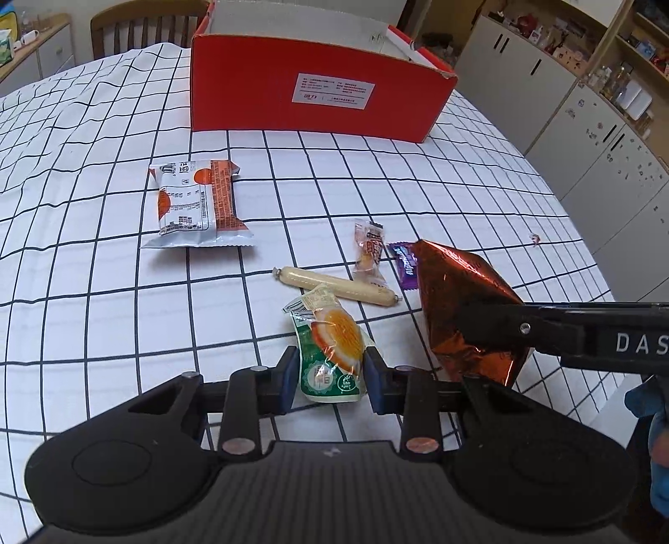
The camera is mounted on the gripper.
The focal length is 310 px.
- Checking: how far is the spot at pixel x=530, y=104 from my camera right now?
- 153.0 centimeters.
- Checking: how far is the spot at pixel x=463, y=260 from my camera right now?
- 14.5 centimeters.
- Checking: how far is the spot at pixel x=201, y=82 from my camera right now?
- 22.4 centimeters.
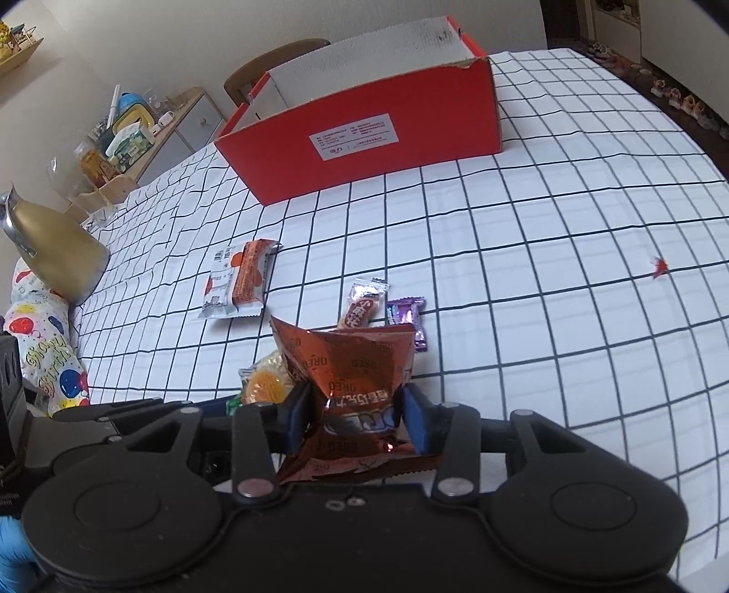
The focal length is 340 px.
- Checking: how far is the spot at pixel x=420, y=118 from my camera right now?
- 26.4 centimeters.
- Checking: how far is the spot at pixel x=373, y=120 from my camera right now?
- 27.1 centimeters.
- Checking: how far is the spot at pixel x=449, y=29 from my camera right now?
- 31.5 centimeters.
